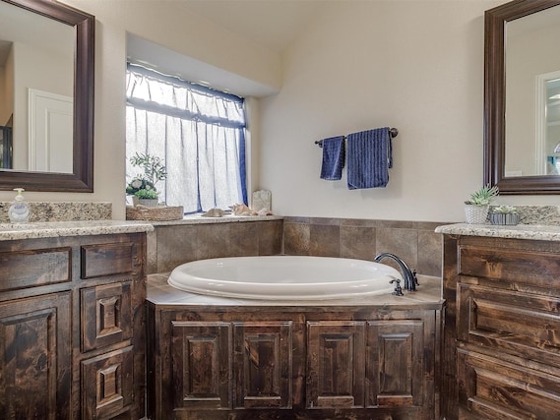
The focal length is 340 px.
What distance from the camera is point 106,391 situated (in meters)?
1.51

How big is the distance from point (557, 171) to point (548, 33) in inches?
30.0

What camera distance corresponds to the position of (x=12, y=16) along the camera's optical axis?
69.0 inches

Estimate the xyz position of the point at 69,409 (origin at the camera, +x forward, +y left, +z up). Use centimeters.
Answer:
(139, 86, -82)

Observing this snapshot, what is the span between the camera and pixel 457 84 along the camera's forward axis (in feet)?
7.13

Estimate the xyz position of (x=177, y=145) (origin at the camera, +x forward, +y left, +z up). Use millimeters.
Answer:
(2801, 841, 533)

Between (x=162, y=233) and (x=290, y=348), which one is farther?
(x=162, y=233)

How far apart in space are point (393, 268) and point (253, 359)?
1.22 metres

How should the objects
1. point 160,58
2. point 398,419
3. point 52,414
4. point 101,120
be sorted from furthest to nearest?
point 160,58, point 101,120, point 398,419, point 52,414

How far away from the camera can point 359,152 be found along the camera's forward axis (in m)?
2.55

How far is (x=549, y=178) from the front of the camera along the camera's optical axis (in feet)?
6.03

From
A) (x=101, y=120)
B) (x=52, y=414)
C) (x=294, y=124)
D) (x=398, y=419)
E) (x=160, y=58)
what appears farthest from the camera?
(x=294, y=124)

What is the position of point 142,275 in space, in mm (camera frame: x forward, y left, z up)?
(1647, 667, -319)

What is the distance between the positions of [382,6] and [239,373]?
2618 mm

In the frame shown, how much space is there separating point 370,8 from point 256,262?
6.89 feet

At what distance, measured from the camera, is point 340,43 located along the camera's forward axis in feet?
9.08

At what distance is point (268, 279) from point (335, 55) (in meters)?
1.88

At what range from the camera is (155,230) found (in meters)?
2.26

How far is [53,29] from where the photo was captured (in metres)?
1.88

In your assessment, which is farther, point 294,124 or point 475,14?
point 294,124

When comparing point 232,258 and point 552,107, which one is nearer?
point 552,107

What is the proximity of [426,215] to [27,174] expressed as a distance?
7.81ft

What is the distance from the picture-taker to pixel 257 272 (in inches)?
101
